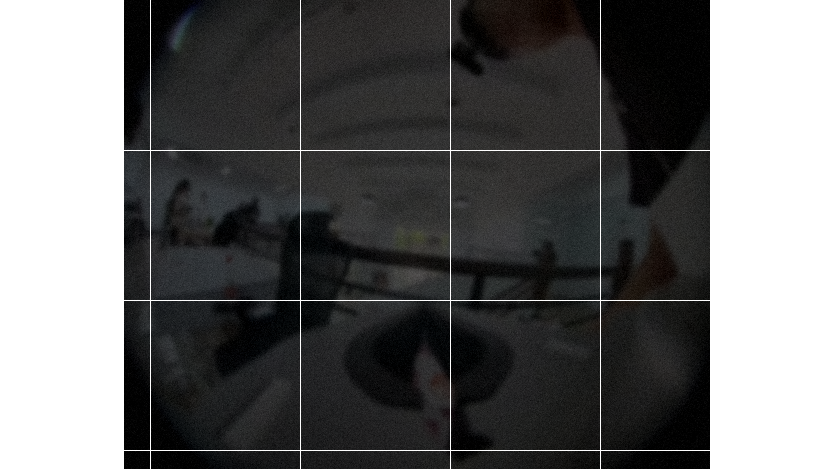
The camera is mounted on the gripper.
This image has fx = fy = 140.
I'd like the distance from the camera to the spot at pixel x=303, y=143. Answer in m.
Estimated at 2.85 m.
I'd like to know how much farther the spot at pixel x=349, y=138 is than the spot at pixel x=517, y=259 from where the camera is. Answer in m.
It's 1.24 m farther away.
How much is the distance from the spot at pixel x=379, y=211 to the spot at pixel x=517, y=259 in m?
Straight line: 5.80 m.
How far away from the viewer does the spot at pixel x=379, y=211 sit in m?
It's 6.35 m away.
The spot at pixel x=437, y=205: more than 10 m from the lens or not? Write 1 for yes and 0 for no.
0
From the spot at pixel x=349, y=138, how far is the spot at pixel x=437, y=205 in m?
Straight line: 4.33 m.
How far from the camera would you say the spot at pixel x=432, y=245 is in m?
The spot at pixel x=432, y=245 sits about 6.07 m away.
